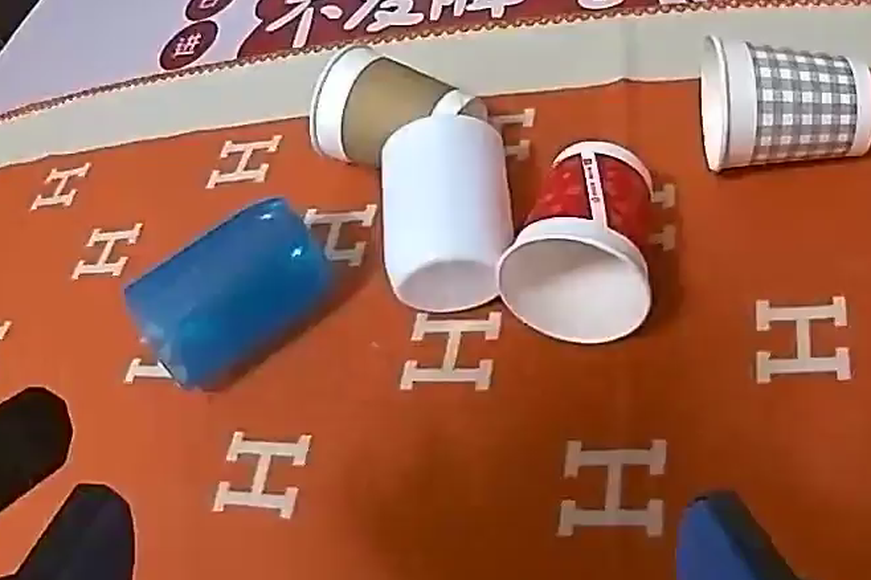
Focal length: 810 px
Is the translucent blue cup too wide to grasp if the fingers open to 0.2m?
no
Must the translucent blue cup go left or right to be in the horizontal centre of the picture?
right
